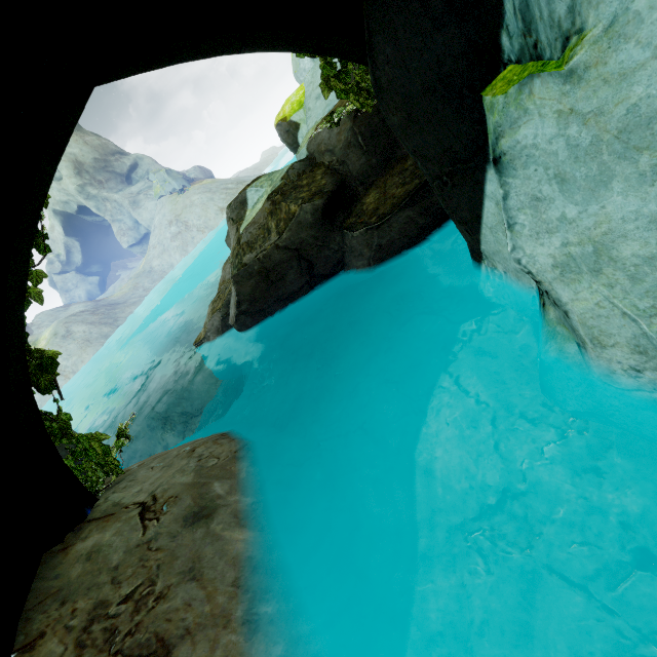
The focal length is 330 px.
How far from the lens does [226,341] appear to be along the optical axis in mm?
8422

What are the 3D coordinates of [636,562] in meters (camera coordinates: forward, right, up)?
(2.16, 2.03, -1.54)

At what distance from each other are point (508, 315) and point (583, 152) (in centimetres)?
244

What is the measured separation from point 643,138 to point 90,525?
5.21m

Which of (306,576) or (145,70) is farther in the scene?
(145,70)

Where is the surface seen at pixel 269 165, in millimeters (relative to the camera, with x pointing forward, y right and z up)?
(78000, -14016, 38634)

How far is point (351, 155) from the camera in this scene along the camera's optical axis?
226 inches

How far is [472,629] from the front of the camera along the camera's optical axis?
2.29 meters

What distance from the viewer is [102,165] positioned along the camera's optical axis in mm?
54344

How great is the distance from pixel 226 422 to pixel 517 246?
5.19 metres

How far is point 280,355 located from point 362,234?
2.88 m

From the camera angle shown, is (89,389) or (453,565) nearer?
(453,565)

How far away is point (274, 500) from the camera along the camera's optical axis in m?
3.58

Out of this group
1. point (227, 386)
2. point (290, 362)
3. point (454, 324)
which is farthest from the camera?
point (227, 386)

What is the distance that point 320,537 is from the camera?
313 centimetres

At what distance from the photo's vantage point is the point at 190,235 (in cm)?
4591

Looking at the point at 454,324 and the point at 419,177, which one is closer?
the point at 454,324

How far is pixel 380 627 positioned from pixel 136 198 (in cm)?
6363

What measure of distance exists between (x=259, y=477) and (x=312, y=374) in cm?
188

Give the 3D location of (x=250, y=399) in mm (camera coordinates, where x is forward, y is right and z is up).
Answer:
(6062, -1430, -1317)

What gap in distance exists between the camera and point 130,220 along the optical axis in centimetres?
5625

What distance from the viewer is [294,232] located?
5.72 metres

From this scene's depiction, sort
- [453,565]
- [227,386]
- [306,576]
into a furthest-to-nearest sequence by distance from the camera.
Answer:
[227,386] → [306,576] → [453,565]
